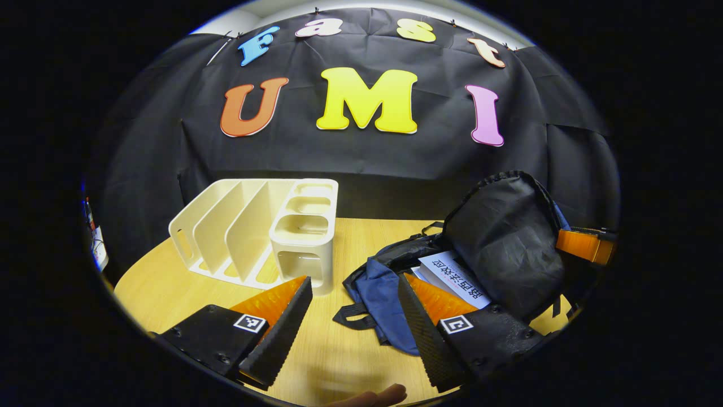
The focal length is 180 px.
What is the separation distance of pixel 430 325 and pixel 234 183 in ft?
1.651

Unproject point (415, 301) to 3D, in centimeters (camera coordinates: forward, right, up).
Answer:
(9.5, 3.5, -6.9)

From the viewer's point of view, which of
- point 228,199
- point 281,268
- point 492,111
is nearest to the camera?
point 281,268

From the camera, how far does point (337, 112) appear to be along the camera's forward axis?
53.6 centimetres

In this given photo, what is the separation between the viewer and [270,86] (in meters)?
0.478

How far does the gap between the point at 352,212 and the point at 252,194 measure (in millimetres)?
351

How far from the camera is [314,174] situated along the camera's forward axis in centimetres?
58.3

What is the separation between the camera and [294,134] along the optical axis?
0.552 m

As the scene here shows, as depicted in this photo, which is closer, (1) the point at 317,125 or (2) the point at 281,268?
(2) the point at 281,268

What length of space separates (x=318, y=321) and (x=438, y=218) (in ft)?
1.925

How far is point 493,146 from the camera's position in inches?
19.15

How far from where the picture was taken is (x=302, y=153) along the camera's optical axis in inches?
22.39

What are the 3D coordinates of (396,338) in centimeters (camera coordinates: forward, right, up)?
(19.0, 5.3, -22.3)

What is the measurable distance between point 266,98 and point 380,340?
0.853m

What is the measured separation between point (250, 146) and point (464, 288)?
0.776 m

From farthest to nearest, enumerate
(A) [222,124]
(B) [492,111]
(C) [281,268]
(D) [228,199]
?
(A) [222,124] > (B) [492,111] > (D) [228,199] > (C) [281,268]

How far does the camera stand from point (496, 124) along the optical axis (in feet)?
1.445

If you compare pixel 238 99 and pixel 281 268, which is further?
pixel 238 99

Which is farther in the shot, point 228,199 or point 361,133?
point 361,133

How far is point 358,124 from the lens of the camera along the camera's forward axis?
54.8 cm

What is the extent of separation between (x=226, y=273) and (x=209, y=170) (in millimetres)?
560

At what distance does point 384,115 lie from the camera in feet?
1.747

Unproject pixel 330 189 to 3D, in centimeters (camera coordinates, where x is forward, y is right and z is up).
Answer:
(38.7, -6.5, 4.1)
